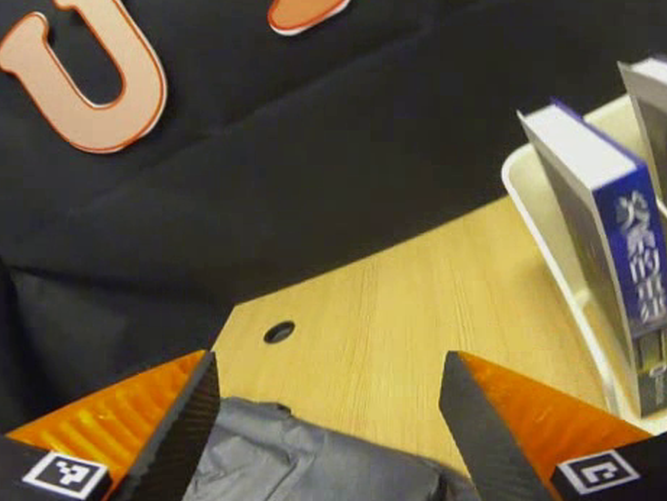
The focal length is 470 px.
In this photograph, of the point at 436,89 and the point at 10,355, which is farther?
the point at 10,355

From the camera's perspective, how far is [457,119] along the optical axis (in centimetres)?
64.5

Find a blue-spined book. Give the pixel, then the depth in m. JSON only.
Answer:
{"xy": [628, 270], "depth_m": 0.213}

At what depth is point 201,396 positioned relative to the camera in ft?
0.429

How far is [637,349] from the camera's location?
244 mm

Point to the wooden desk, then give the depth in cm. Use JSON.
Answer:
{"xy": [397, 322], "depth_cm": 61.2}

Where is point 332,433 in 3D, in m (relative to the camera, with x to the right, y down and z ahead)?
(0.000, 0.213, 0.439)

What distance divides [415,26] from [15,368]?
1.107 meters

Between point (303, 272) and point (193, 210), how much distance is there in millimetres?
233

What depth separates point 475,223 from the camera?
2.342 feet

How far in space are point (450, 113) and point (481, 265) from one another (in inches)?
10.08

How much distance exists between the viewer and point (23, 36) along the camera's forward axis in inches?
24.10

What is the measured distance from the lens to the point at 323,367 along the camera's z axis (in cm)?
60.3

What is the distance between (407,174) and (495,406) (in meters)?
0.624

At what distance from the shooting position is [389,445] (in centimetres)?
43.2

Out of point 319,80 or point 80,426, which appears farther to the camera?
point 319,80

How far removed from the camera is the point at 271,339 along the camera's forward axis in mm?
735

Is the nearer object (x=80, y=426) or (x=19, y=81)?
(x=80, y=426)

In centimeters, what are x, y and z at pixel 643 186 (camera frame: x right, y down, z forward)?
(14.9, -2.7, 18.5)
